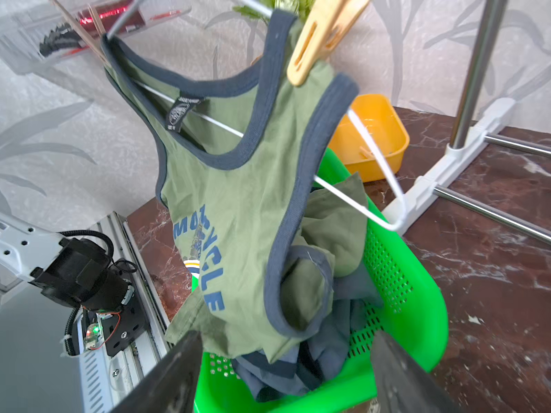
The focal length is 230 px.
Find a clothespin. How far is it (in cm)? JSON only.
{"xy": [334, 14], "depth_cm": 11.8}
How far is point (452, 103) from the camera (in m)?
0.546
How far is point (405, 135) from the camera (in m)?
0.437
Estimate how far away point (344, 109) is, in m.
0.135
